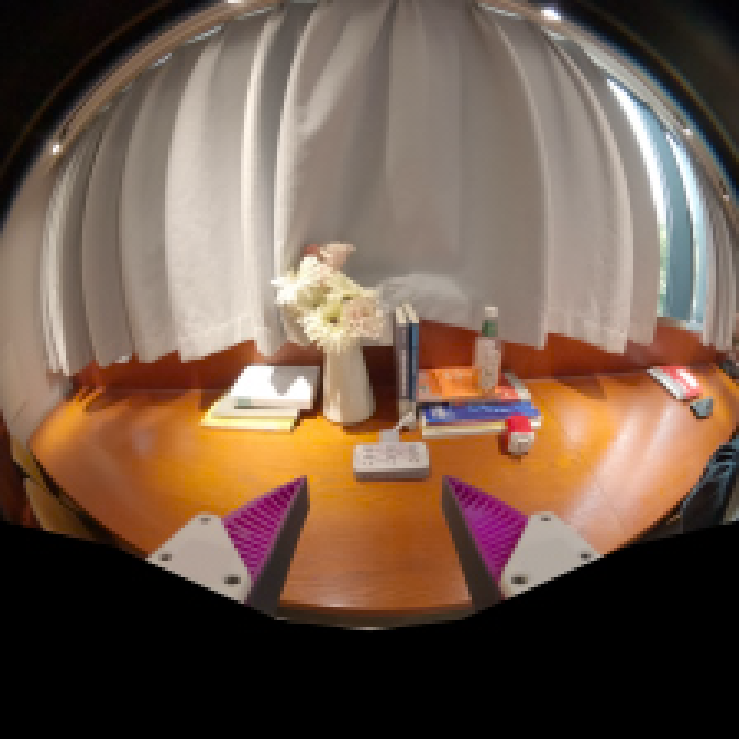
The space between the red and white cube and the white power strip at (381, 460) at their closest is 16.9 centimeters.
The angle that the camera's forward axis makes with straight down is 63°.
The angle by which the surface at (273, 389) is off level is 10°.
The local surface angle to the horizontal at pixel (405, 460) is 4°.
